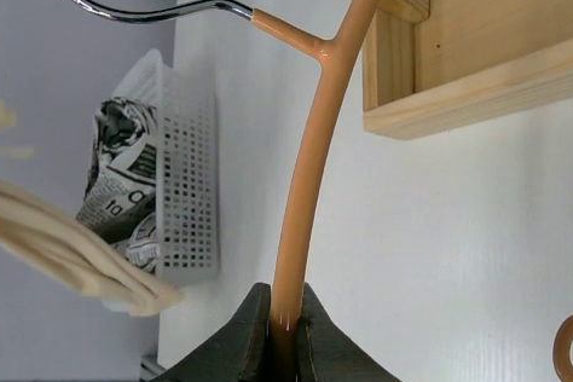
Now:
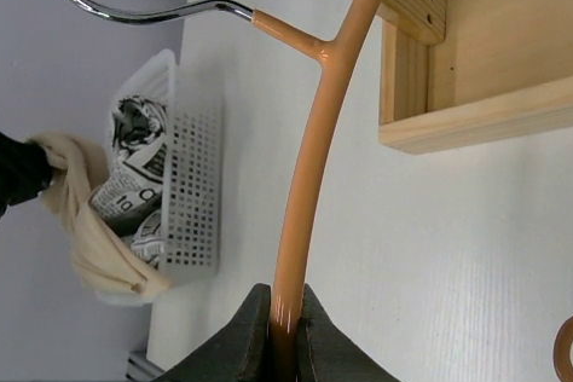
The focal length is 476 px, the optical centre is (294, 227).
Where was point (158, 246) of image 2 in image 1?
[155, 248]
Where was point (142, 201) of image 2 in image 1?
[131, 204]
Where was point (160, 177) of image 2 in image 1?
[148, 178]
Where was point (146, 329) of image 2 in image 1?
[156, 334]
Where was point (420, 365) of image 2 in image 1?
[421, 364]
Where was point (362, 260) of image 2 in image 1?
[358, 255]
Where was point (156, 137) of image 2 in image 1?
[138, 138]
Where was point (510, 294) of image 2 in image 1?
[511, 285]
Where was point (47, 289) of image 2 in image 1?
[54, 299]
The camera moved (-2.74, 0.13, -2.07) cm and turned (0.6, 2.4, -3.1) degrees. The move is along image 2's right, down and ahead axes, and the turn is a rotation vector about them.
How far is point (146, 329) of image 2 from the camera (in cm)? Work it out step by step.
In image 1: (156, 334)
Lens distortion: small
With the camera's turn undone = (156, 334) rotated by (-0.6, -2.4, 3.1) degrees = (128, 332)
Parallax in x = 128 − 146 = -18 px
Pixels from centre = 128 − 294 = -166 px
Depth = (focal length × move right − pixels from centre × move ahead) ÷ parallax = (476 × (-2.74) − (-166) × (-2.07)) ÷ (-18) = (-1304.24 − 343.62) ÷ (-18) = -1647.86 ÷ (-18) = 91.5 cm
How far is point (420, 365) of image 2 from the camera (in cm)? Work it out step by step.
In image 1: (421, 364)
Lens distortion: small
With the camera's turn undone = (421, 364) rotated by (-0.6, -2.4, 3.1) degrees = (393, 374)
Parallax in x = 393 − 420 = -27 px
Pixels from centre = 393 − 294 = 99 px
Depth = (focal length × move right − pixels from centre × move ahead) ÷ parallax = (476 × (-2.74) − 99 × (-2.07)) ÷ (-27) = (-1304.24 − (-204.93)) ÷ (-27) = -1099.31 ÷ (-27) = 40.7 cm
